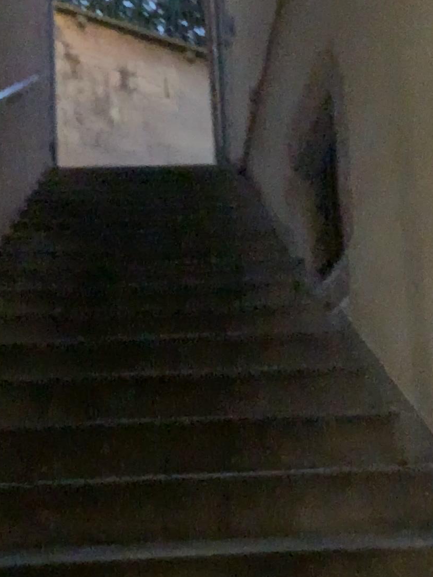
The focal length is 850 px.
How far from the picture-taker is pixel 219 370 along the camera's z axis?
3.13 metres

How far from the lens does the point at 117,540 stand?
82.4 inches

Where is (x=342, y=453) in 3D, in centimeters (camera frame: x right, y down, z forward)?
(38, 50, 252)

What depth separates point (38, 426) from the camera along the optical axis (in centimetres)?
265

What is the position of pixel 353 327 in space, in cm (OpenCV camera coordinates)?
(51, 15, 315)

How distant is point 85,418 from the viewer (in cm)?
272

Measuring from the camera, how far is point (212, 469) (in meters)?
2.44

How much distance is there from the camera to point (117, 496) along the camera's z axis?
2.29 m

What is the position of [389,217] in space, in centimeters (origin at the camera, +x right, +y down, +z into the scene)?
(54, -22, 267)

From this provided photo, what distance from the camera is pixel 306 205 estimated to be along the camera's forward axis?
4.36 metres

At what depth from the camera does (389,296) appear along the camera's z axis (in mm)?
2708

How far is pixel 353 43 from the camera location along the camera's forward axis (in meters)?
3.00
